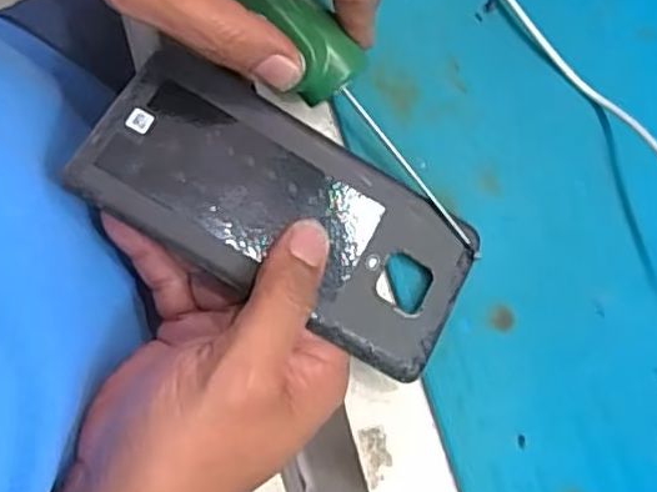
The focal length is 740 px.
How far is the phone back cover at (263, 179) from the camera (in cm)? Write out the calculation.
Endpoints: (108, 109), (449, 317)
Physical size ≈ 16.5 cm
Size in the image = √((449 - 108)² + (317 - 109)²) = 399 px
Depth = focal length × physical size / size in the image = 740 × 16.5 / 399 = 30.6 cm
